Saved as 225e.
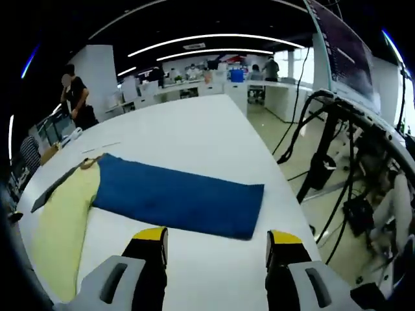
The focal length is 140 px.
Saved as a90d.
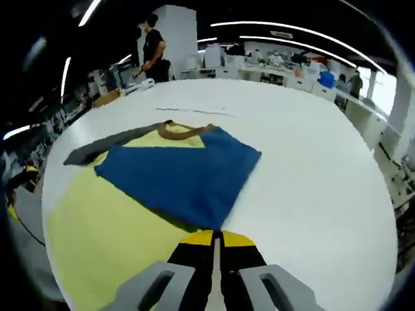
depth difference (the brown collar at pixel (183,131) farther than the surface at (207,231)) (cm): 16
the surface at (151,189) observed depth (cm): 17
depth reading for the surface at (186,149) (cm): 22
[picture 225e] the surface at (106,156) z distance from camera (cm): 32
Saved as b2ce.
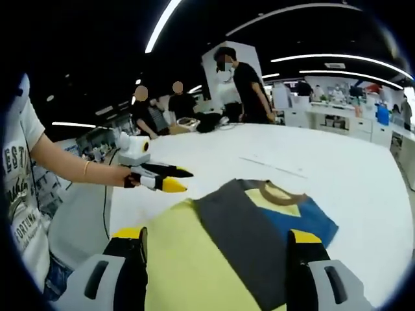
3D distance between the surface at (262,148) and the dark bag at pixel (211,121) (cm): 79
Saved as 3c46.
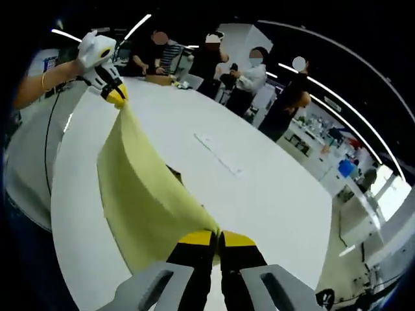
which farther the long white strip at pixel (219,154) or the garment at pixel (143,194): long white strip
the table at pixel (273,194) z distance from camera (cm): 44
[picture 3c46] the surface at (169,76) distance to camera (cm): 122
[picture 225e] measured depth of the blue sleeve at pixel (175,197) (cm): 20
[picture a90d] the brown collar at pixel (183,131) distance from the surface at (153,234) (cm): 20
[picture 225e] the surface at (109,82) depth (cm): 219
